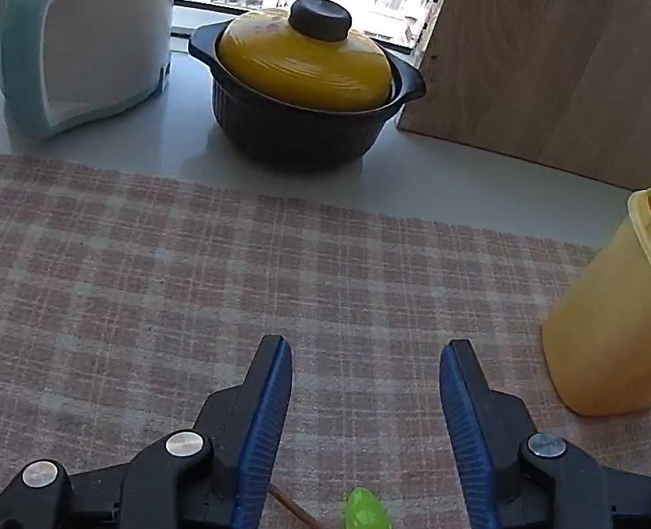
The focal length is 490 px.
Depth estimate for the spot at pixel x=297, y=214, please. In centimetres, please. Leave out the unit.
37.2
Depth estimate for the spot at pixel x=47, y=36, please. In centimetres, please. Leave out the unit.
27.4
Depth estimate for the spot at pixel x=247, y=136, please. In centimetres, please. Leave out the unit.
37.2
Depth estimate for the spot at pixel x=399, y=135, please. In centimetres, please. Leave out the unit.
47.9
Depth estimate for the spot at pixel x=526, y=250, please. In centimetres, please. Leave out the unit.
41.4
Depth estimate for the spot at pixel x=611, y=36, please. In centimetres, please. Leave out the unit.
40.3
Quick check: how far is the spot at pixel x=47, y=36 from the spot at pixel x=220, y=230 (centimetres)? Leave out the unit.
19.0
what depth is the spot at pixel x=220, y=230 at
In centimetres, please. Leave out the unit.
34.3
